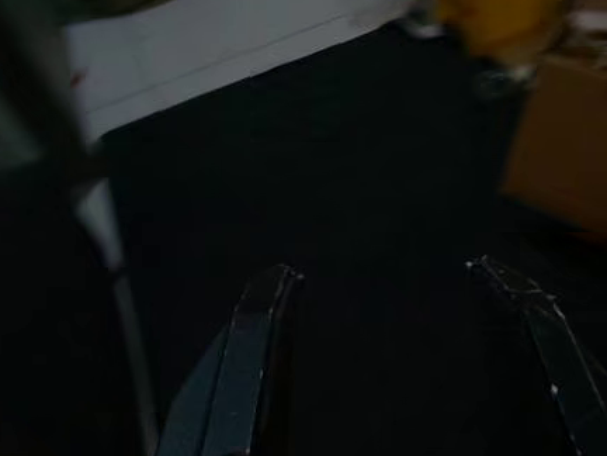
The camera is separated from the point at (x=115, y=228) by 43.1 inches.
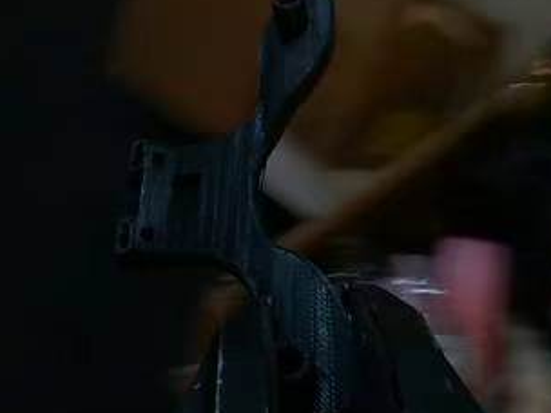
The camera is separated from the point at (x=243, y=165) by 5.1 inches.
